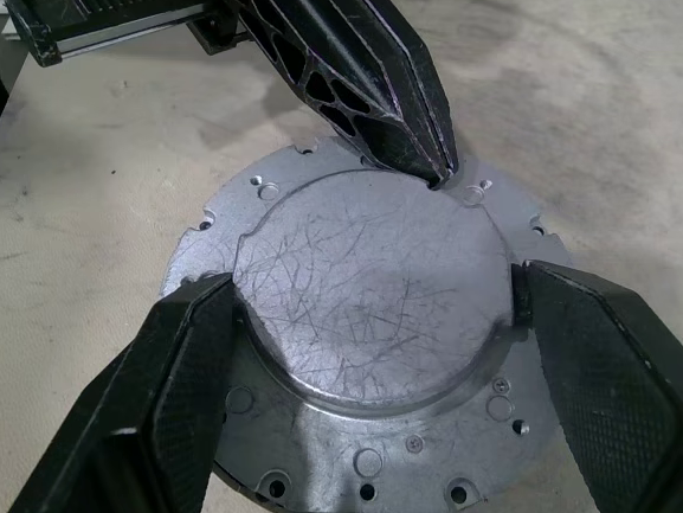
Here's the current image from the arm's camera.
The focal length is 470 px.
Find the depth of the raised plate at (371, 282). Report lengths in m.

~0.100 m.

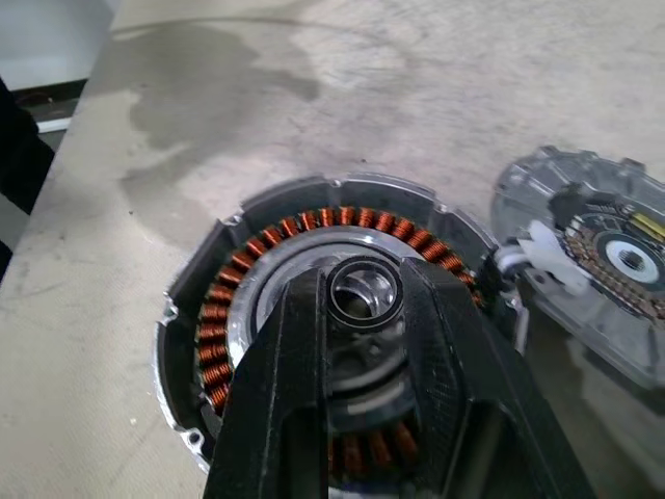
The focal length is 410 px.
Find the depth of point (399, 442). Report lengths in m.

~0.087 m.

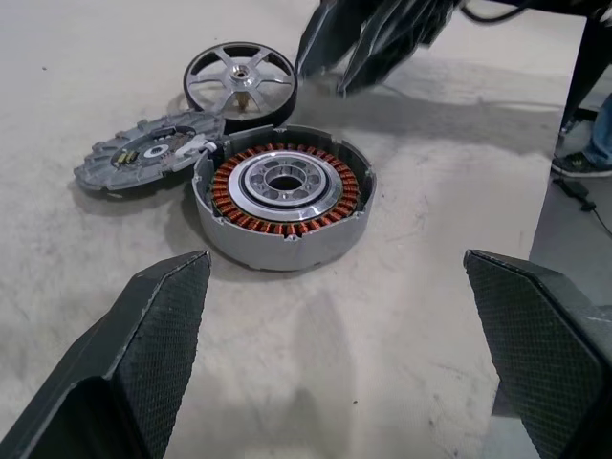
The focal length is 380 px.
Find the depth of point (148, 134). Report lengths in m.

~0.220 m.

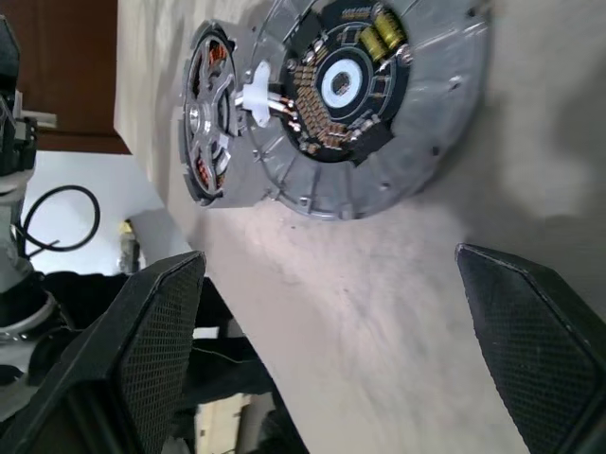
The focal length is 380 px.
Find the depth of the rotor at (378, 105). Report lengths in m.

~0.116 m.

